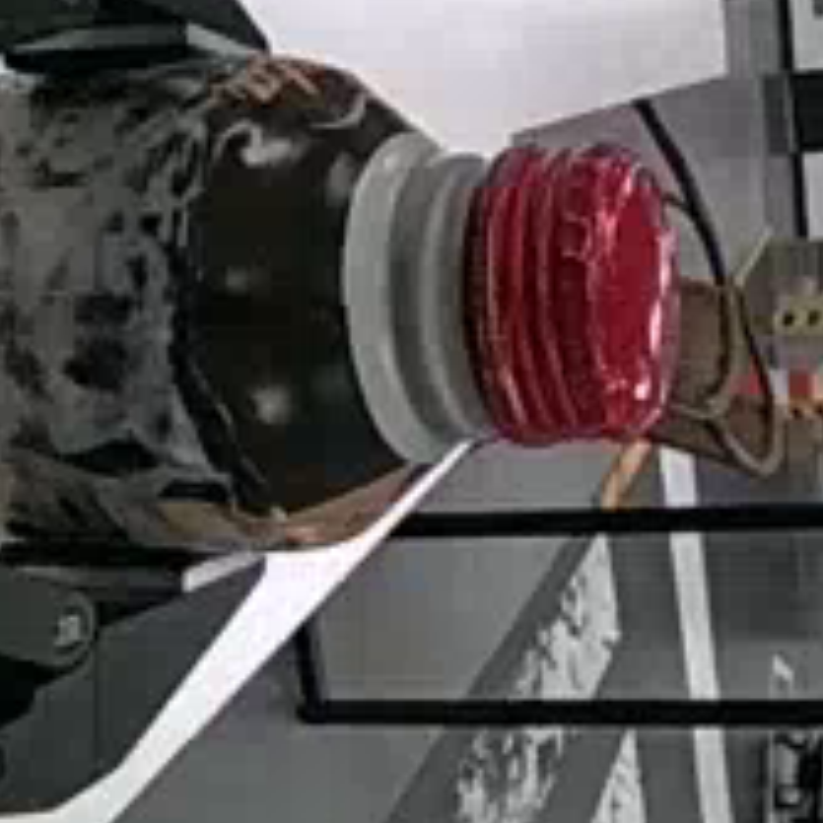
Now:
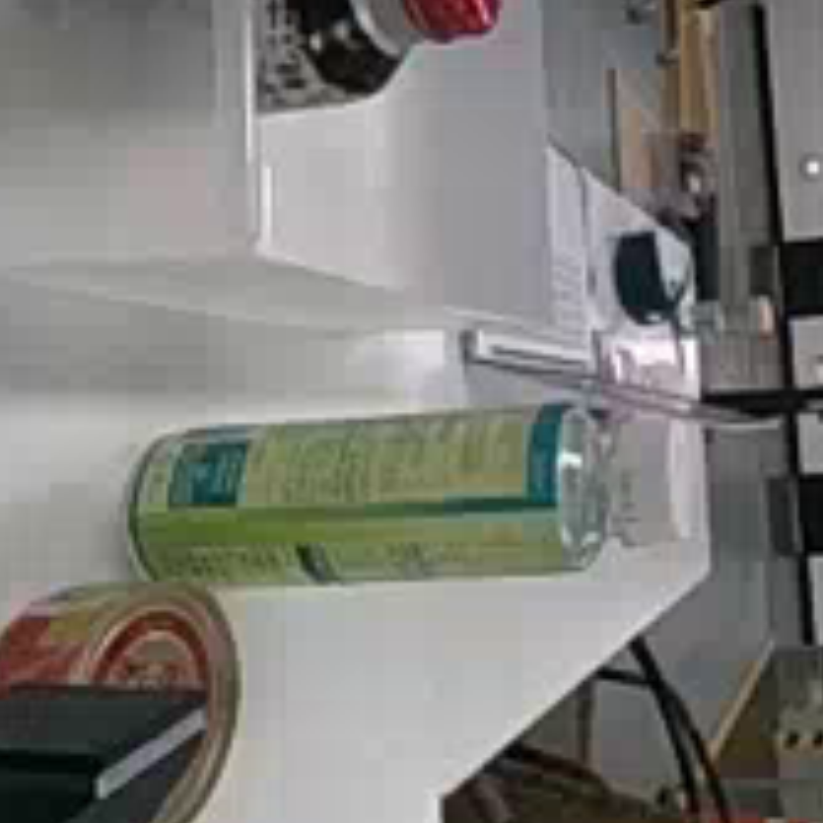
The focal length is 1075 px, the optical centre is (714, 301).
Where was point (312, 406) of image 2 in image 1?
out of view
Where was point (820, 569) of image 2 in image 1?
[813, 165]
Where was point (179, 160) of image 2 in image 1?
out of view
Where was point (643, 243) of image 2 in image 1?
out of view
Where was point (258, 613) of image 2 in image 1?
out of view
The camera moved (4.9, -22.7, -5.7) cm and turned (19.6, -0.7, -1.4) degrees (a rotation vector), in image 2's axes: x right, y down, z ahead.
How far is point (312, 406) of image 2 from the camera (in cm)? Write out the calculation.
Same point in image 1: out of view, so can't triangulate
Depth: about 46.7 cm
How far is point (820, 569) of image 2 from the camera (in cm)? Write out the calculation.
Same point in image 1: (813, 165)
Lens distortion: small
Without the rotation = (813, 165) rotated by (-19.6, 0.7, 1.4) degrees = (827, 540)
Shift in y = 540 - 569 = -29 px
Pixels from centre = 540 - 301 = 239 px
Depth = (focal length * move down - pixels from centre * move ahead) / shift = (1075 * (-22.7) - 239 * (-5.7)) / (-29) = (-24402.5 - (-1362.3)) / (-29) = -23040.2 / (-29) = 794.5 cm
